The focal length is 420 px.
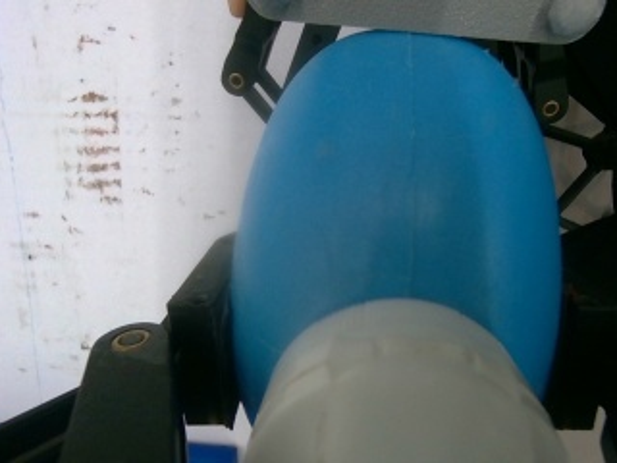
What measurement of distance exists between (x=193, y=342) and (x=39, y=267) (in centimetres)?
37.2

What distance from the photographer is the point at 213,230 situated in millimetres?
356

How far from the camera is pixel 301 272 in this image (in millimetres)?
71

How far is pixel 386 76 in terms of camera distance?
0.248 ft

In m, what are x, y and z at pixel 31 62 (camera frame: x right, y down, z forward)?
(-0.217, -0.133, 0.341)

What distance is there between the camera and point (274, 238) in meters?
0.075

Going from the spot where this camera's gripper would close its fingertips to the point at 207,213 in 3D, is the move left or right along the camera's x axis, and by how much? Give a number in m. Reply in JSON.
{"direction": "left", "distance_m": 0.100}

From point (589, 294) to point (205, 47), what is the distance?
0.322m

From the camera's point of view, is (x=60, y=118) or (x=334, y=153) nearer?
(x=334, y=153)

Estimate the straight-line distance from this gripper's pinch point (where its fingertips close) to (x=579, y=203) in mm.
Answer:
1138

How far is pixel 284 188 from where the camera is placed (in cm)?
7.6

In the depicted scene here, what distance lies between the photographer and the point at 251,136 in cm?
33.7

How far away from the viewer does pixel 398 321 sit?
0.060 m

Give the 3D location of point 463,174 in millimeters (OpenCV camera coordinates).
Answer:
(26, -10, 70)

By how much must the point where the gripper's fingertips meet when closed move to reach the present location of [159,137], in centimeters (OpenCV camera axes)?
(-13.6, -8.3, 23.3)

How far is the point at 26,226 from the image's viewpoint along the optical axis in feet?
1.225

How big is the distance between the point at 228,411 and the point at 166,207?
29.9 centimetres

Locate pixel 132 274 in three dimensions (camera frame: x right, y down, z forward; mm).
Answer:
(-152, 38, 371)

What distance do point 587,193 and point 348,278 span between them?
118.3 centimetres

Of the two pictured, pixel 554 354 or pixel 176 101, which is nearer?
pixel 554 354

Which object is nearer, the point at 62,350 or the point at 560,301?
the point at 560,301

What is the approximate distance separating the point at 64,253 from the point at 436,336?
39.2 cm

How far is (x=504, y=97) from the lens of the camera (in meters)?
0.076

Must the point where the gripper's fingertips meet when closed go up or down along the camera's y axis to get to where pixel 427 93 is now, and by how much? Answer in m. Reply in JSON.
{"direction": "up", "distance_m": 0.032}

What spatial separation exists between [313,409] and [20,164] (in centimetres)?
40.1
